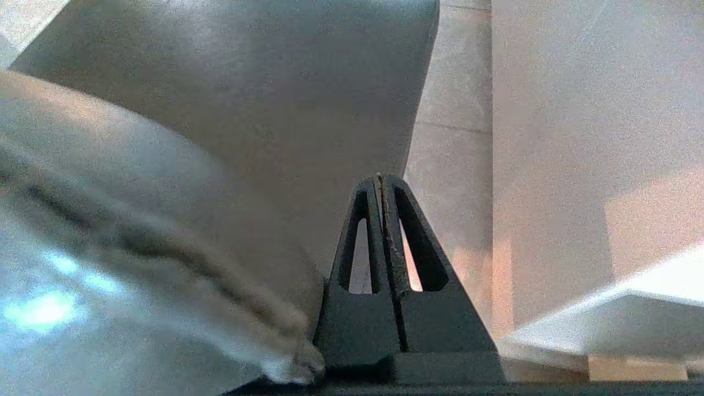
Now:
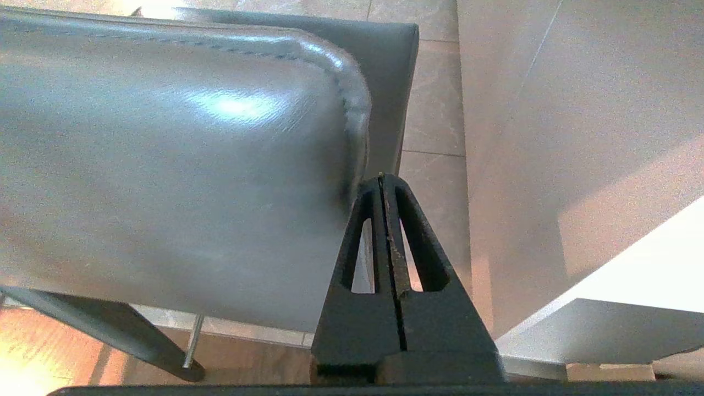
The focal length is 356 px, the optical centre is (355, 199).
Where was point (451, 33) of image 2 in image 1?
[482, 0]
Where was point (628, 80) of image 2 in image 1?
out of view
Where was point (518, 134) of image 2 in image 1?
[562, 111]
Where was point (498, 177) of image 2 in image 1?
[531, 158]
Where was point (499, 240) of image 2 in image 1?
[529, 224]
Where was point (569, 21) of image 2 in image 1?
out of view
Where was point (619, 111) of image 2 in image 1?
out of view
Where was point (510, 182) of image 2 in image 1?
[547, 163]
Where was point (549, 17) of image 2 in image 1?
out of view
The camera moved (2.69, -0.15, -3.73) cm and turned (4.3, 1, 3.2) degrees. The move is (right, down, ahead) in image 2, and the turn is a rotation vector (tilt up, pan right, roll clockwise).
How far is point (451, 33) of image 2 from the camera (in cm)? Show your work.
Match in image 1: (482, 0)
Lens distortion: small
With the camera's turn undone = (482, 0) rotated by (-4.3, -1, -3.2) degrees = (460, 28)
Shift in x = 460 - 451 = 9 px, too small to triangulate
Estimated depth: about 144.5 cm
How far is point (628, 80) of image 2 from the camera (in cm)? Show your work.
Match in image 1: out of view, so can't triangulate
Estimated depth: about 30.8 cm
